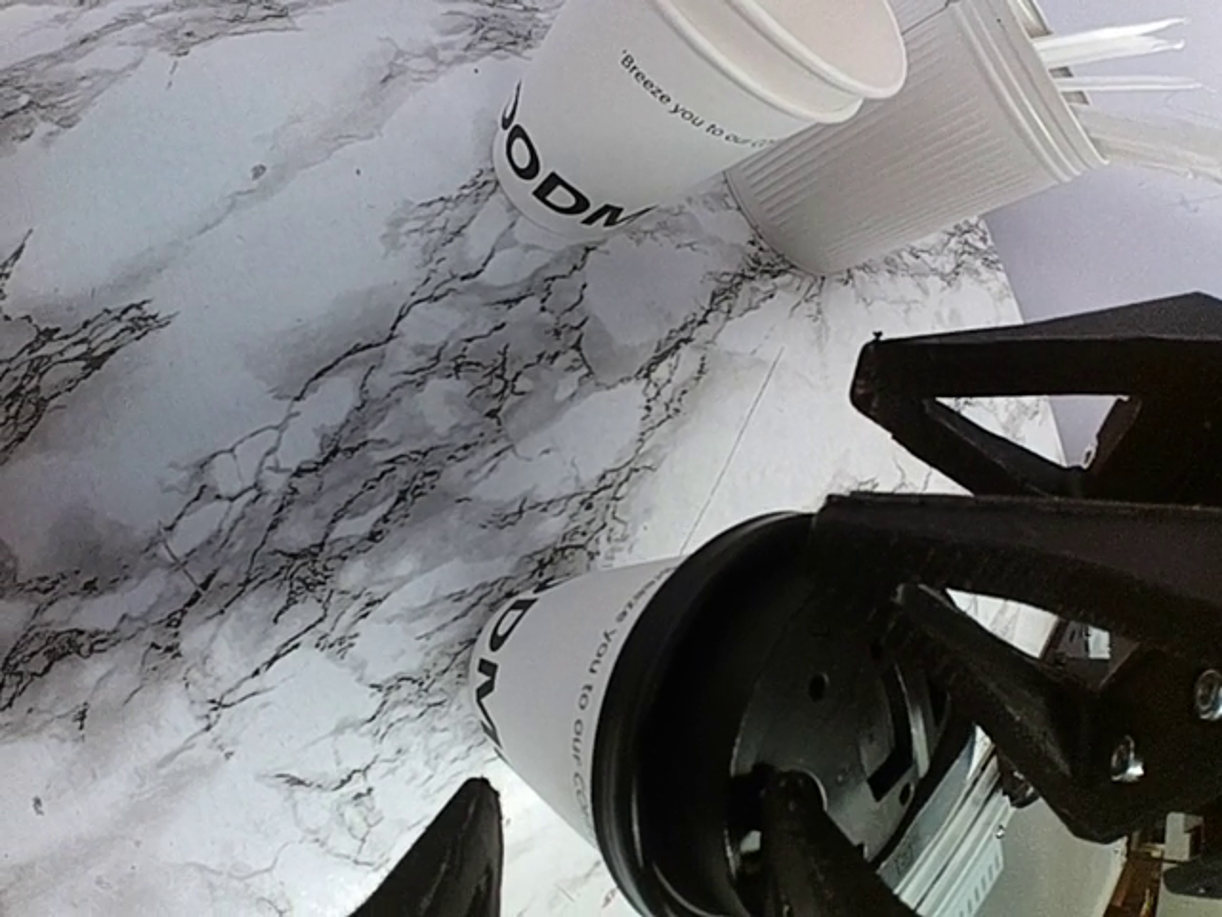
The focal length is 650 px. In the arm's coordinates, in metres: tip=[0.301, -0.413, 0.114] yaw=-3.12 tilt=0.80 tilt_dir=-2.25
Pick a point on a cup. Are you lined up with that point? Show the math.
Cup: at (642, 96)
Going straight down, the gripper lands at: (628, 806)
Offset right in the picture ≈ 0.022 m
Offset up in the picture ≈ 0.156 m
Picture right, in the arm's axes = (cos(yaw), sin(yaw)) = (cos(-3.12), sin(-3.12)) = (-1.000, -0.022)
Picture up, in the arm's axes = (-sin(yaw), cos(yaw)) = (0.022, -1.000)
Move = offset right × picture right + offset up × picture up = 0.022 × (-1.000, -0.022) + 0.156 × (0.022, -1.000) = (-0.019, -0.156) m
Goal = tip + move = (0.301, -0.413) + (-0.019, -0.156) = (0.282, -0.569) m
Length of the move = √((-0.019)² + (-0.156)²) = 0.157 m
Lined up (within 0.02 m)? 0.157 ≥ 0.02, so no
